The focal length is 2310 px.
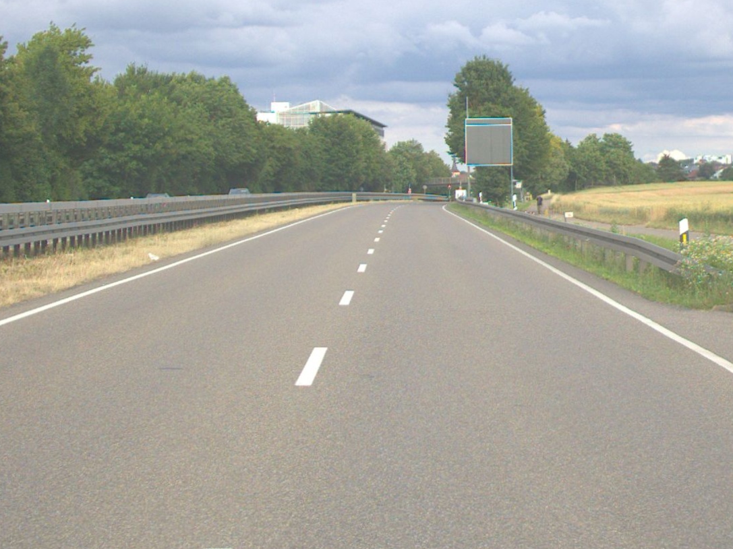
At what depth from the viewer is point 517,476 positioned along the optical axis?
12279 mm

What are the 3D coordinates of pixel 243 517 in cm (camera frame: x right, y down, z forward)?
(-58, 114, 1094)

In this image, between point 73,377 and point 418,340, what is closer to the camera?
point 73,377

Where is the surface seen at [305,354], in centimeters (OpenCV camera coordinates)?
(-55, 72, 2094)

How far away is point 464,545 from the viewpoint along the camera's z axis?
1006 centimetres

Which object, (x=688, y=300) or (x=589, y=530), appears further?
(x=688, y=300)

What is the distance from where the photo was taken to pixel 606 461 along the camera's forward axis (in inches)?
513

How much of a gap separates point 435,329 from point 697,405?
8.36 meters

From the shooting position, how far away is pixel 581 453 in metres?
13.4

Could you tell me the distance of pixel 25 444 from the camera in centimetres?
1377

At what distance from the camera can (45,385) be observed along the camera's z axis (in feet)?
57.3

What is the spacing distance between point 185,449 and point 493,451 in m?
1.80

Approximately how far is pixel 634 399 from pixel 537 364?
3.26 meters

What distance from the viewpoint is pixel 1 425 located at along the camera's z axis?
1480 cm

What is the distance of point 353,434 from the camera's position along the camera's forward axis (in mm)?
14544

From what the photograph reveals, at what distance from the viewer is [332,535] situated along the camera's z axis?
10.3 meters

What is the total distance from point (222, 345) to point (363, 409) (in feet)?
19.7

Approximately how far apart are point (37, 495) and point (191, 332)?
12.4m

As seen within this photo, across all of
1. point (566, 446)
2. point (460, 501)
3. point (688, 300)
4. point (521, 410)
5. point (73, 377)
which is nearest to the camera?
point (460, 501)

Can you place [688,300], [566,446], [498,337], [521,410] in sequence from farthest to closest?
[688,300], [498,337], [521,410], [566,446]

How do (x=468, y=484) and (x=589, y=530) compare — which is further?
(x=468, y=484)

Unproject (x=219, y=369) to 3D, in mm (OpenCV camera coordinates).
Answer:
(-1222, 783, 19314)

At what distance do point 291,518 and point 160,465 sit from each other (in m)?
2.02
